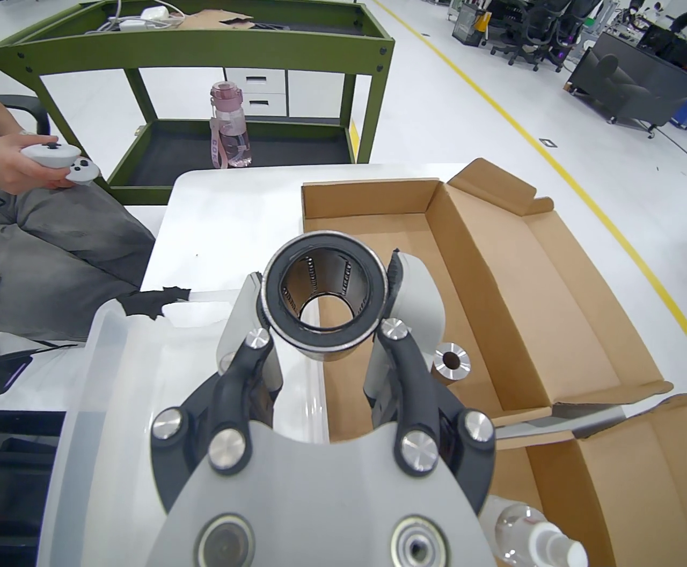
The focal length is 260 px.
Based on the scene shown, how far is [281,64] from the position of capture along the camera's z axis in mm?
424

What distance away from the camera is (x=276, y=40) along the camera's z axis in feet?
1.304

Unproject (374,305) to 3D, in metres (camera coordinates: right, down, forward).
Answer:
(0.016, 0.013, 0.104)

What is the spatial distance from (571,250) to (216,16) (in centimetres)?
88.5

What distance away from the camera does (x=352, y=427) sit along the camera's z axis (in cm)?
26.3

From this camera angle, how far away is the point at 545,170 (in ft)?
5.181

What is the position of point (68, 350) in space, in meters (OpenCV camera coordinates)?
(-0.576, 0.168, 0.524)

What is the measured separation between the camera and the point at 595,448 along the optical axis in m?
0.204

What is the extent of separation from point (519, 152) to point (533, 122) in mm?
635

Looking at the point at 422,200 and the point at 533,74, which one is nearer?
the point at 422,200

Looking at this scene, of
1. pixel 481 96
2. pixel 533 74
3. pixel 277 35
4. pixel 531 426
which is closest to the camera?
pixel 531 426

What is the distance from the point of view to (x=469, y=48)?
2.932 m

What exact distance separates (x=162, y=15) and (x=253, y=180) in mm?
486

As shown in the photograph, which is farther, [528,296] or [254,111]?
[254,111]

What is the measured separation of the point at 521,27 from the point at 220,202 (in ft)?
13.333

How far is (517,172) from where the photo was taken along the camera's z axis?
1530 mm

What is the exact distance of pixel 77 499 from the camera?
0.165 metres

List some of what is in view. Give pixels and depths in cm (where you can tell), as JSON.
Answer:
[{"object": "smaller steel bushing", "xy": [452, 364], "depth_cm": 25.9}, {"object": "bearing", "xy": [333, 279]}, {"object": "clear bin", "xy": [106, 375]}]
